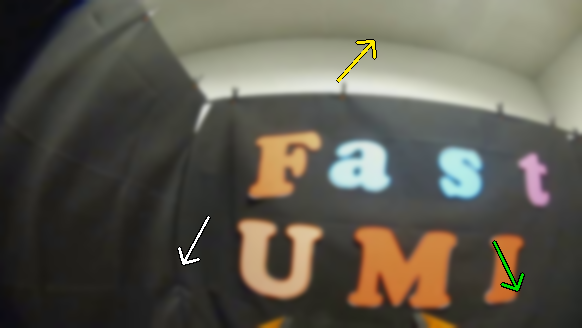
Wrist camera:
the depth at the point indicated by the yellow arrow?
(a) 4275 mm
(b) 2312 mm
b
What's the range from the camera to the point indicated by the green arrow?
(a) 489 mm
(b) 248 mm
a
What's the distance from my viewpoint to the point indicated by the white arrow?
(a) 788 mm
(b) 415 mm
a
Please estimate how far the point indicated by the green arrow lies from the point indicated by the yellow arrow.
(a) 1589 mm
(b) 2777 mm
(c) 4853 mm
b
